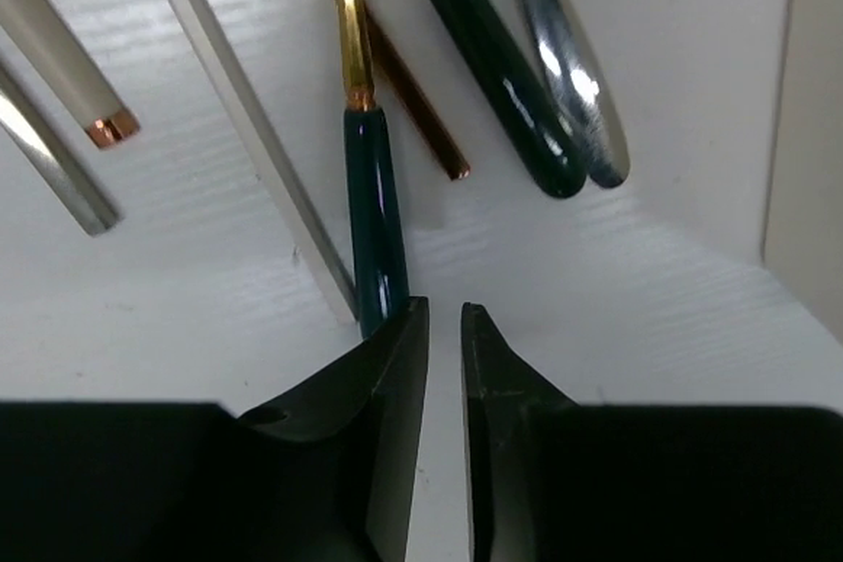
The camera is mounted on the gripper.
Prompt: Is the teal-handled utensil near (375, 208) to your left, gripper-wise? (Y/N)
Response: Y

